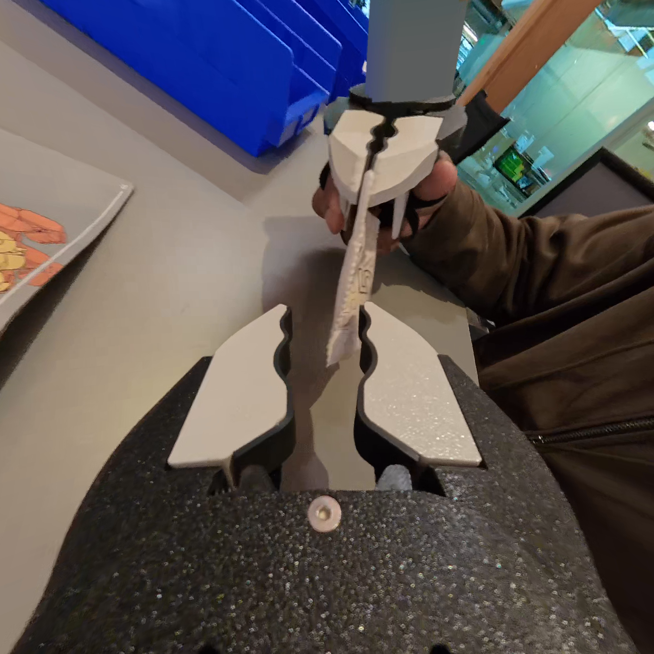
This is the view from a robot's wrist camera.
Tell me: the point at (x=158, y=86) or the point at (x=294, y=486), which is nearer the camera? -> I'd say the point at (x=294, y=486).
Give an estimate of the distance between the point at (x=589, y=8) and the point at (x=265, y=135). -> About 1683 mm.
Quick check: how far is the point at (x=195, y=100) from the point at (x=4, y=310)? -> I get 285 mm.
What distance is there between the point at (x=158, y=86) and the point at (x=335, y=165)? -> I'd say 276 mm.
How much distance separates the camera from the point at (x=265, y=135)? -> Estimated at 287 mm.
